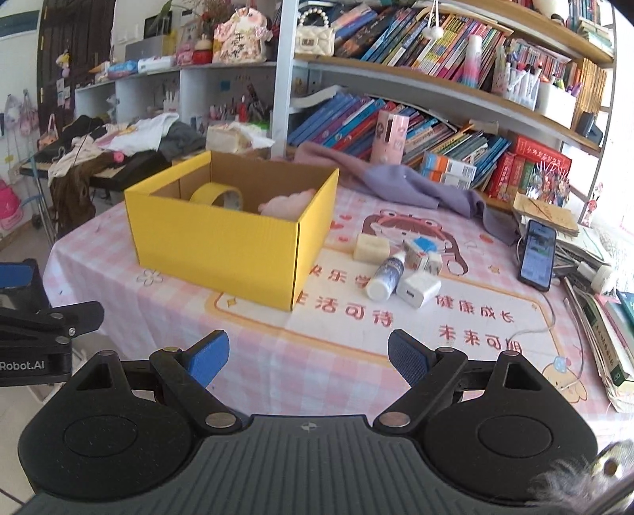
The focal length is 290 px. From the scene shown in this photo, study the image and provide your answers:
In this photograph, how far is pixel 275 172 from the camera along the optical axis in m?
0.477

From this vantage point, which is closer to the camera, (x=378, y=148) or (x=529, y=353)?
(x=529, y=353)

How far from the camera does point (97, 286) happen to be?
1.248ft

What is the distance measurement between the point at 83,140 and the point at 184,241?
844 mm

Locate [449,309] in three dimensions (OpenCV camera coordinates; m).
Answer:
(0.199, 0.063, 0.379)

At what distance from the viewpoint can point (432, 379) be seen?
7.3 cm

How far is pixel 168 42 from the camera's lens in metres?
0.921

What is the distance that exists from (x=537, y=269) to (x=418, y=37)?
65.6cm

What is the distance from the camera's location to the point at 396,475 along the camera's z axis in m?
0.041

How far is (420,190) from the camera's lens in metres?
0.673

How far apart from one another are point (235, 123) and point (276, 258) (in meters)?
0.497

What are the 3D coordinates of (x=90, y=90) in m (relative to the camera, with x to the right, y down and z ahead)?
(-1.100, -0.883, 1.004)

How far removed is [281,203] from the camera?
1.458ft

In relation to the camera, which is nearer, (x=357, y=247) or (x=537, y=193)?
(x=357, y=247)

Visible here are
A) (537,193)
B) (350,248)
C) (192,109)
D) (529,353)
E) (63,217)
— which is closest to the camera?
(529,353)

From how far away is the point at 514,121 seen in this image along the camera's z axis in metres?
0.711

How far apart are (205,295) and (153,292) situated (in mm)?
72

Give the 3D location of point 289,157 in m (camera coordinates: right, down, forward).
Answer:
(-0.047, -0.284, 0.750)

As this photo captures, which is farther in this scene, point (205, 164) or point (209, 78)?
point (209, 78)

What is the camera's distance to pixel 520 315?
37.8 cm

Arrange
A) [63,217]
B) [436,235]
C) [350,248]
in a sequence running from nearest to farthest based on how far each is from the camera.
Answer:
1. [350,248]
2. [436,235]
3. [63,217]

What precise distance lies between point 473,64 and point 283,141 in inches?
22.71

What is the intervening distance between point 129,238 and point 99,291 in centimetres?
10.7
